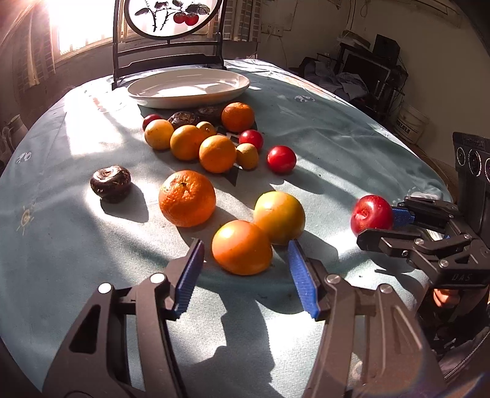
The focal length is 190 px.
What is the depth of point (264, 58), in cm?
111.7
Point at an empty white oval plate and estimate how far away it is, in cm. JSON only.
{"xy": [171, 89], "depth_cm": 34.4}
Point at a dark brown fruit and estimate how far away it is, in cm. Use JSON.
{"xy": [110, 182], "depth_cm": 13.5}
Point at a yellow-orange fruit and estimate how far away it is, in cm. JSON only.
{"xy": [279, 216], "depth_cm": 12.3}
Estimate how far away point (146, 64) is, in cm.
42.0
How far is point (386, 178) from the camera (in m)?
0.220
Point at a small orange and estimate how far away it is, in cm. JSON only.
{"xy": [241, 247], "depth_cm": 10.6}
